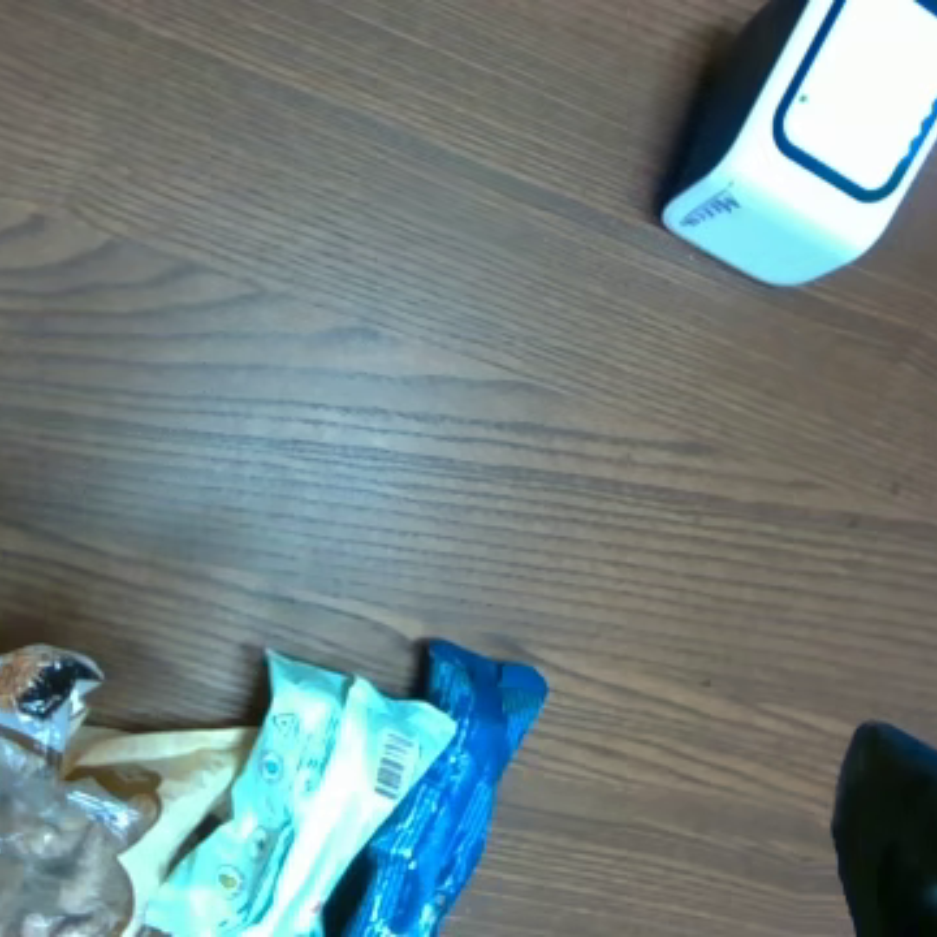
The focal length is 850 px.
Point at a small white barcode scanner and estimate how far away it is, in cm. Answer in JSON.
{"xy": [841, 76], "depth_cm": 36.4}
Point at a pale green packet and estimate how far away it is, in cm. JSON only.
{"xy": [352, 743], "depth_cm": 32.6}
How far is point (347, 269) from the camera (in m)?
0.378
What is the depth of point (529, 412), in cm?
40.2
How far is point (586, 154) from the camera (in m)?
0.413
